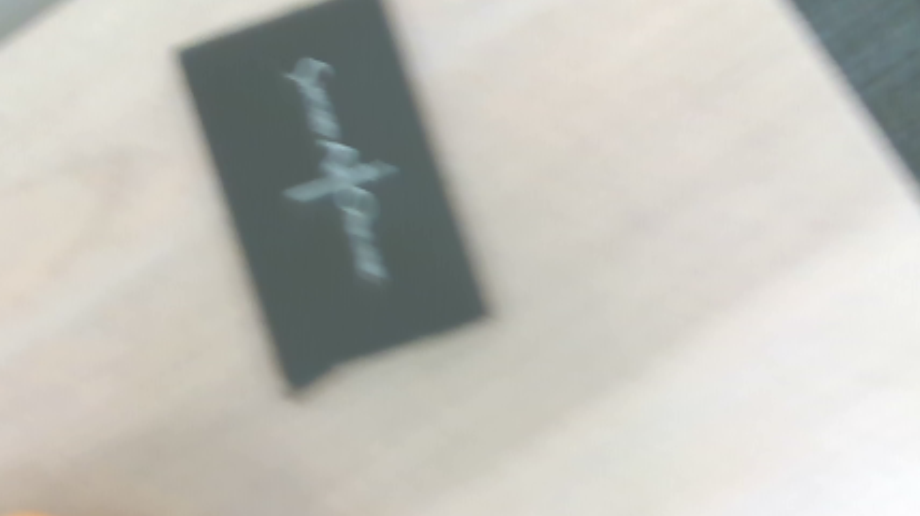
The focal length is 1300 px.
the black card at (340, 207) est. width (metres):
0.057
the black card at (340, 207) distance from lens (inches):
14.0
